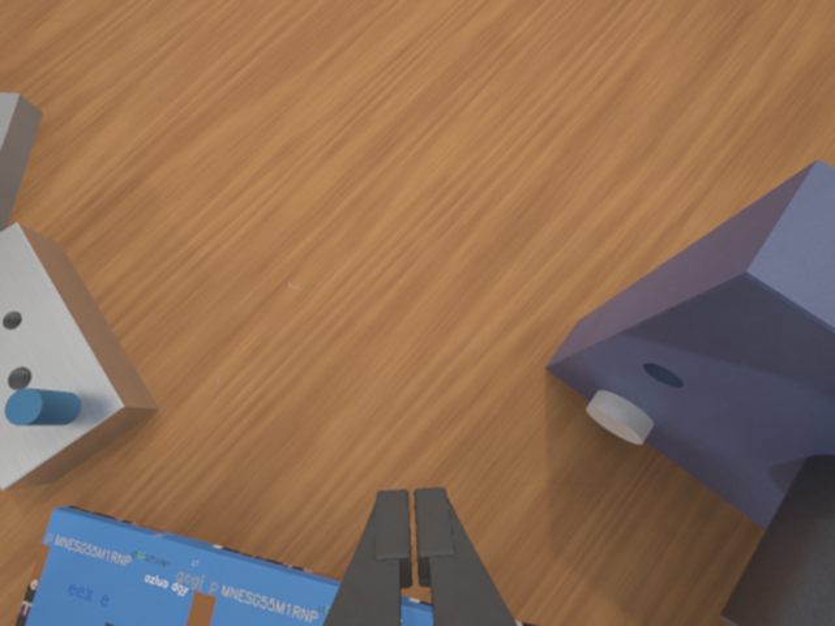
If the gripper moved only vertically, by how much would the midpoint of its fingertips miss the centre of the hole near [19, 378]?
0.150 meters
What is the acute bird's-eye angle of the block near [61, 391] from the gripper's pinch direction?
56°
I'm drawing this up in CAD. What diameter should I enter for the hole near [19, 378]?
0.009 meters
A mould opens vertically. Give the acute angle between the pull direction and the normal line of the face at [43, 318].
0°
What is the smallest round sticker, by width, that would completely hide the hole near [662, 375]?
0.011 meters
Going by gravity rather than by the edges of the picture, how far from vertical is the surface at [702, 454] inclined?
0°
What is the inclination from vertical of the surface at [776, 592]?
12°
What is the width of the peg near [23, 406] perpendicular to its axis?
0.012 meters
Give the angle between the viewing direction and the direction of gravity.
14°
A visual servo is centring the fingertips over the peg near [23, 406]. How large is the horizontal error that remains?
0.130 meters
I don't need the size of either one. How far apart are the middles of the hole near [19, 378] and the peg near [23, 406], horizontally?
0.022 meters
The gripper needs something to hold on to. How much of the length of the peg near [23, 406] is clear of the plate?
0.018 meters
